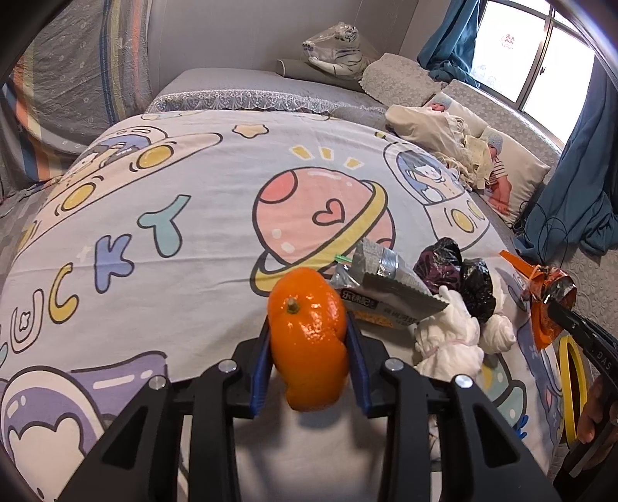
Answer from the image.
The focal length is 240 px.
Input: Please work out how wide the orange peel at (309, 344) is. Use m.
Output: Best guess: 0.032 m.
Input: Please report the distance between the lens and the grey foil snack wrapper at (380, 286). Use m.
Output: The camera is 0.140 m from the grey foil snack wrapper at (380, 286).
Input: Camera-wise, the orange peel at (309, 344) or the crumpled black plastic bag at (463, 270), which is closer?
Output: The orange peel is closer.
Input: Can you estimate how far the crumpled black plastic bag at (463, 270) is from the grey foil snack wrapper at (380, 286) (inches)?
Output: roughly 3.1 in
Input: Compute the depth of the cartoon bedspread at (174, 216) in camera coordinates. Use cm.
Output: 17.9 cm.
